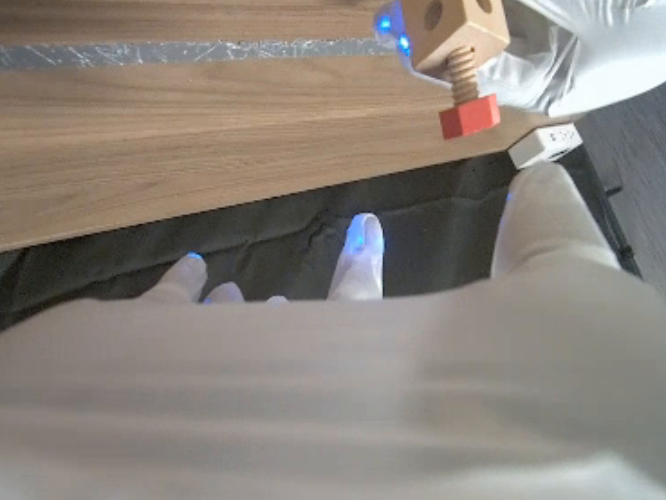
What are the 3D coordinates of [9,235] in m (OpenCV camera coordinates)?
(-0.327, -0.013, 0.392)

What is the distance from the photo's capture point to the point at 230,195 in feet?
1.71

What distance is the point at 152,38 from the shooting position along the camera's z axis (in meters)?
0.27

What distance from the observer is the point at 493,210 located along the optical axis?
837 mm

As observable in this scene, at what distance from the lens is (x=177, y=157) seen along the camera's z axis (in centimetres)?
40.1

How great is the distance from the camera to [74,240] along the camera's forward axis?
1.470ft

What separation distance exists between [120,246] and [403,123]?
1.286 feet

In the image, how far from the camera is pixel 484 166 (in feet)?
2.83

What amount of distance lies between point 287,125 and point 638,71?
0.990 ft

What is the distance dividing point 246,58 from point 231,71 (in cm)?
1.6

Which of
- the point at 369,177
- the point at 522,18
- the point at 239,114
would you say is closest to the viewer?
the point at 522,18

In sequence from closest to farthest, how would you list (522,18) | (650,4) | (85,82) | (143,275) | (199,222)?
(650,4) < (522,18) < (85,82) < (143,275) < (199,222)

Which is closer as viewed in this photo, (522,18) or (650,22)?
(650,22)

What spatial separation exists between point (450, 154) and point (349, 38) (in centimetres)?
45.7

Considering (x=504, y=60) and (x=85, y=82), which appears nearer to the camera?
(x=504, y=60)

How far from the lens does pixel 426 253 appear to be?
2.336 ft

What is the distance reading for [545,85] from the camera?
23.5cm

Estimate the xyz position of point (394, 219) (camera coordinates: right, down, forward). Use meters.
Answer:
(0.104, -0.048, 0.698)

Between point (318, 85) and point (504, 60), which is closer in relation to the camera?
point (504, 60)

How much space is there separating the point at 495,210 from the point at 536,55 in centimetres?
65.4

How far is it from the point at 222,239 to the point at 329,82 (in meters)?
0.24

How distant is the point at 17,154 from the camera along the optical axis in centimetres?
30.5

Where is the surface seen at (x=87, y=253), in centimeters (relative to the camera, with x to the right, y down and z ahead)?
(-28.4, 0.4, 45.0)
